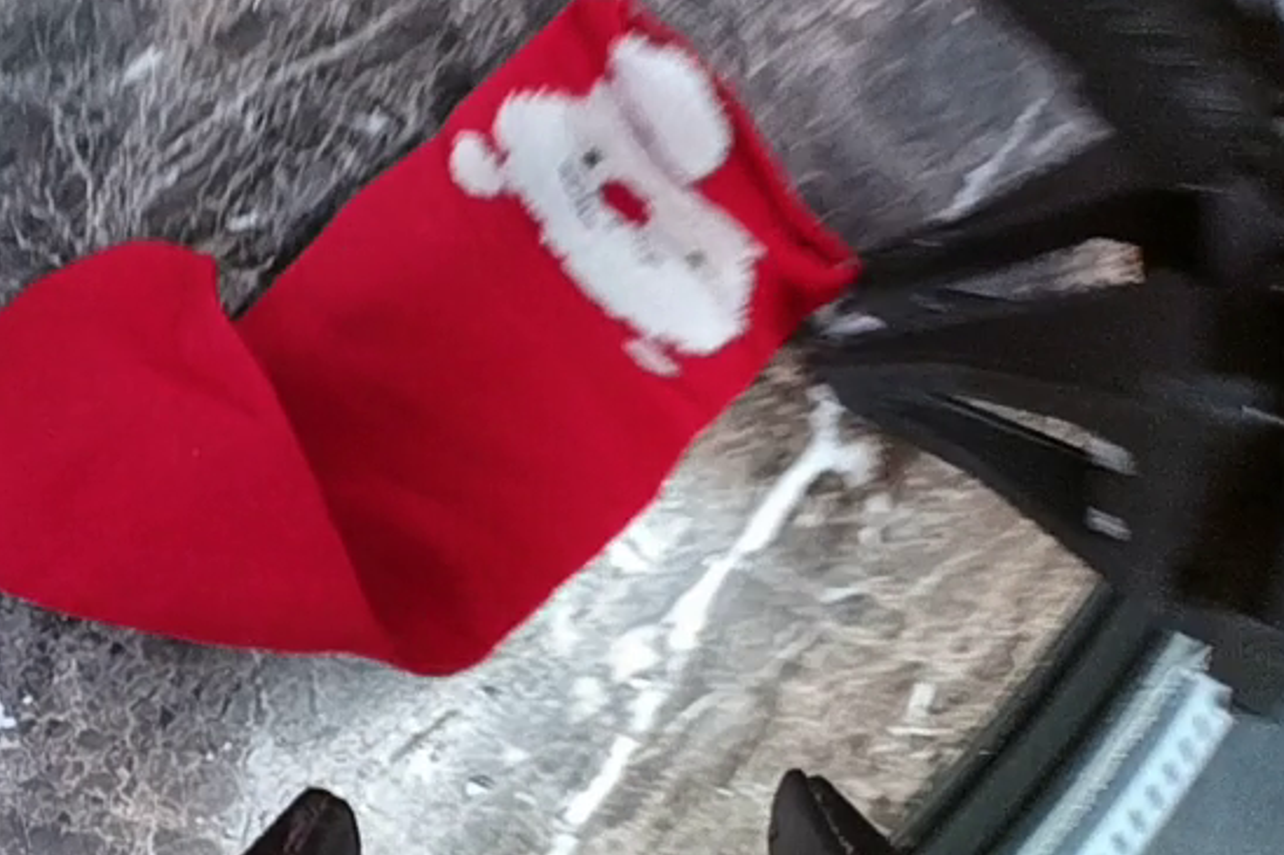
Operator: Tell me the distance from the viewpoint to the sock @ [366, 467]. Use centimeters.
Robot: 14 centimeters
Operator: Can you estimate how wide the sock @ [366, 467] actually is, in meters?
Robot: 0.08 meters
